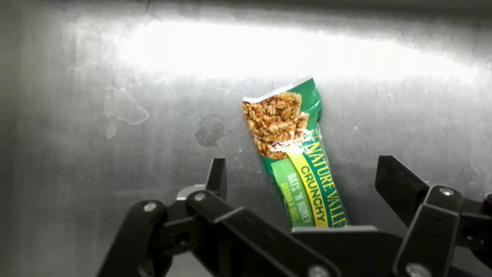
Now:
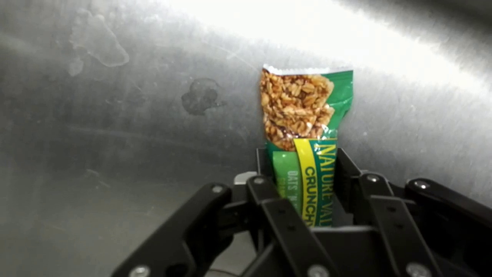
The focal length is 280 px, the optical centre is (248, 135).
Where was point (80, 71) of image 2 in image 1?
[114, 133]
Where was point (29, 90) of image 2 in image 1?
[79, 157]
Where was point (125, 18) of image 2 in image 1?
[140, 85]
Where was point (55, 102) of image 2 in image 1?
[100, 162]
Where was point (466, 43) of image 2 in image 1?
[418, 32]
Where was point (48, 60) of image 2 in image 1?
[90, 131]
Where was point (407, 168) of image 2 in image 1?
[403, 149]
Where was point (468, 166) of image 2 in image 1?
[460, 133]
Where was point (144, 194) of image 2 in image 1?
hidden
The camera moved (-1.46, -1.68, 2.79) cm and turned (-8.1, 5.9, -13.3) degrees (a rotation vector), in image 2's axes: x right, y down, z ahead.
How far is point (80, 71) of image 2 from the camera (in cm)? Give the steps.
Same point in image 1: (114, 133)
Lens distortion: small
With the camera's turn undone = (114, 133) rotated by (8.1, -5.9, 13.3) degrees = (83, 55)
Shift in y = 55 - 71 = -16 px
Pixels from centre = 55 - 135 = -80 px
Depth = (focal length * move down - pixels from centre * move ahead) / shift = (280 * (-1.68) - (-80) * 2.79) / (-16) = (-470.4 - (-223.2)) / (-16) = -247.2 / (-16) = 15.4 cm
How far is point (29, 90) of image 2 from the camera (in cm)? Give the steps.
Same point in image 1: (79, 157)
Lens distortion: small
With the camera's turn undone = (79, 157) rotated by (8.1, -5.9, 13.3) degrees = (39, 72)
Shift in y = 72 - 90 = -18 px
Pixels from centre = 72 - 135 = -63 px
Depth = (focal length * move down - pixels from centre * move ahead) / shift = (280 * (-1.68) - (-63) * 2.79) / (-18) = (-470.4 - (-175.77)) / (-18) = -294.63 / (-18) = 16.4 cm
